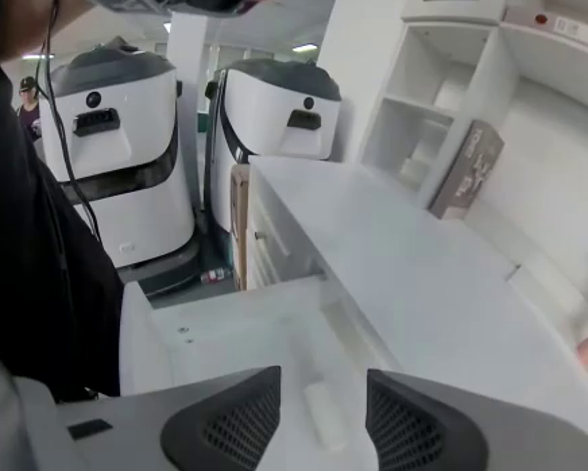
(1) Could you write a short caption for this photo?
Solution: A gripper's view of a white desk, with two large white machines standing in the background.
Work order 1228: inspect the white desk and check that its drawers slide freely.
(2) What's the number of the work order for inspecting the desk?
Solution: The work order number is 1228.
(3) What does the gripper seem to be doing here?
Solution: It seems to be reaching over a white drawer, perhaps to pick up or put down the small pale object in it.
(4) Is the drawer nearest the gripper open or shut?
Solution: Pulled open
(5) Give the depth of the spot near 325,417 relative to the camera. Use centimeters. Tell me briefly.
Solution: 19.0 cm or so.
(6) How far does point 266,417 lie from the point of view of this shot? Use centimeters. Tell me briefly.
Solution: Approximately 8.4 cm.
